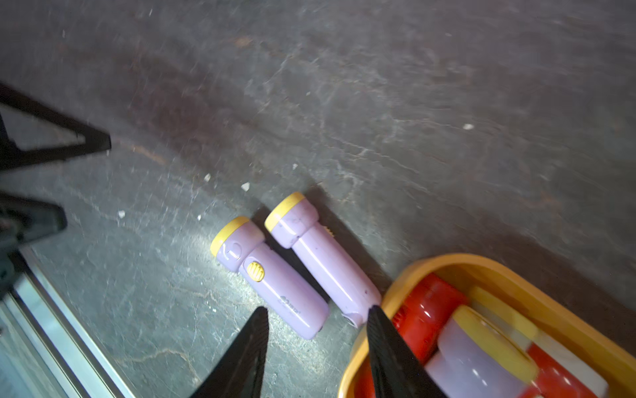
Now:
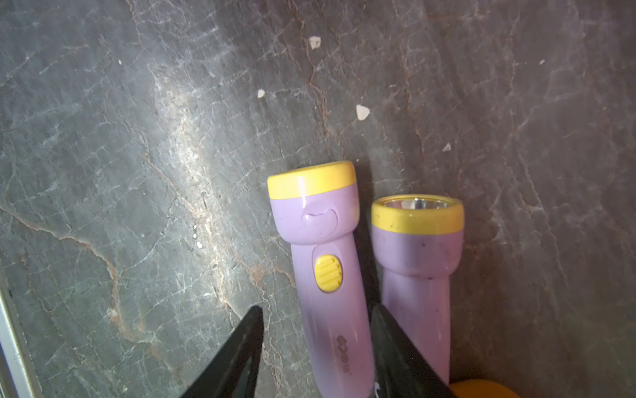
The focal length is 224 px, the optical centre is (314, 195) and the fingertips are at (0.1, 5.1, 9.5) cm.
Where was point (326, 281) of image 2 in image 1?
[256, 275]
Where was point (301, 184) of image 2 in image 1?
[220, 242]
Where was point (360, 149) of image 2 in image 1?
[256, 202]
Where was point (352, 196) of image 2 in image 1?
[247, 229]
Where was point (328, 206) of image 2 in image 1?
[232, 242]
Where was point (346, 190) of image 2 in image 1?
[239, 229]
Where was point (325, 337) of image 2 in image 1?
[275, 302]
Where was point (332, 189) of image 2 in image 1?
[230, 234]
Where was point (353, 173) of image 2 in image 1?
[241, 220]
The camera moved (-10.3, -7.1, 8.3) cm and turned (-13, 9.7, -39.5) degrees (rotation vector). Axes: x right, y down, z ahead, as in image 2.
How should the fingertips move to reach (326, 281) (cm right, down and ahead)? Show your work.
In image 1: (256, 275)
Lens distortion: small
Corrected for the turn = (256, 275) rotated by (13, -9.7, 39.5) degrees = (195, 159)
Parallax in x = 195 - 326 = -131 px
Pixels from centre = 195 - 314 = -119 px
Depth = (focal length * move right - pixels from centre * move ahead) / parallax = (224 * (-10.3) - (-119) * 8.3) / (-131) = (-2307.2 - (-987.7)) / (-131) = -1319.5 / (-131) = 10.1 cm
Right of the camera: about 0.6 cm
Down from the camera: about 3.6 cm
From the fingertips = (right, down, depth) - fingertips = (0.6, 3.6, 10.1) - (0.1, 5.1, 9.5) = (0.5, -1.5, 0.6) cm
Between the fingers? maybe
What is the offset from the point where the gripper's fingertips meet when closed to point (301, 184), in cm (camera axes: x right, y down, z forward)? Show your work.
In image 1: (220, 242)
Lens distortion: small
Corrected for the turn = (220, 242) rotated by (13, -9.7, 39.5) degrees = (181, 105)
Parallax in x = 181 - 301 = -120 px
Pixels from centre = 181 - 314 = -133 px
Depth = (focal length * move right - pixels from centre * move ahead) / parallax = (224 * (-10.3) - (-133) * 8.3) / (-120) = (-2307.2 - (-1103.9)) / (-120) = -1203.3 / (-120) = 10.0 cm
Right of the camera = (x - centre x) * depth / focal length = (301 - 314) * 10.0 / 224 = -0.6 cm
Down from the camera = (y - centre y) * depth / focal length = (184 - 195) * 10.0 / 224 = -0.5 cm
From the fingertips = (right, down, depth) - fingertips = (-0.6, -0.5, 10.0) - (0.1, 5.1, 9.5) = (-0.7, -5.6, 0.5) cm
Between the fingers? no
